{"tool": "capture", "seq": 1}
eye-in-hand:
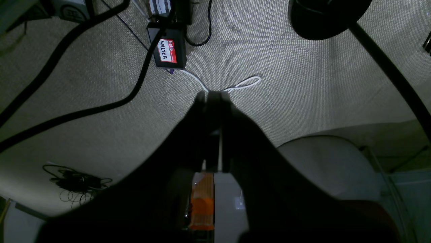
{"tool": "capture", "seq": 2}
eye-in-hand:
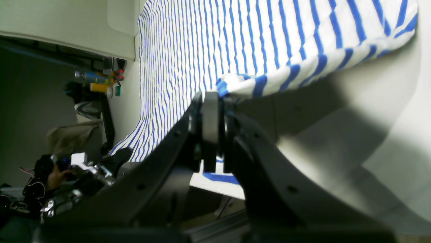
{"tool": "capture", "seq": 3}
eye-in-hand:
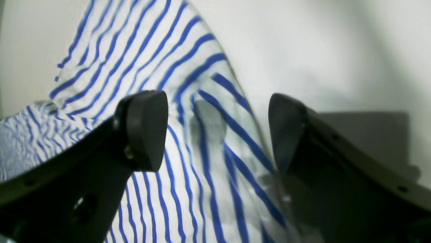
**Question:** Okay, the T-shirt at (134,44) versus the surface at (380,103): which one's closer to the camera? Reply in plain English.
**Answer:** Closer: the surface at (380,103)

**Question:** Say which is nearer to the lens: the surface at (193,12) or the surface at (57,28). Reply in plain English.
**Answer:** Should be the surface at (193,12).

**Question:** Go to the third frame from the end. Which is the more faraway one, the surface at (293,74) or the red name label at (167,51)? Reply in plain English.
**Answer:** That would be the surface at (293,74).

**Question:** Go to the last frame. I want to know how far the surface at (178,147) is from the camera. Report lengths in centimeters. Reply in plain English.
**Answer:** Looks like 18.0 cm.

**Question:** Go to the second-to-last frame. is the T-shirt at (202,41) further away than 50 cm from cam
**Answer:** no

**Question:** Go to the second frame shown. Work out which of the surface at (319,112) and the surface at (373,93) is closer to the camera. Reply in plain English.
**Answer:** It's the surface at (373,93).

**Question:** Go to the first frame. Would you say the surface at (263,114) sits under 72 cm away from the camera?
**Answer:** no

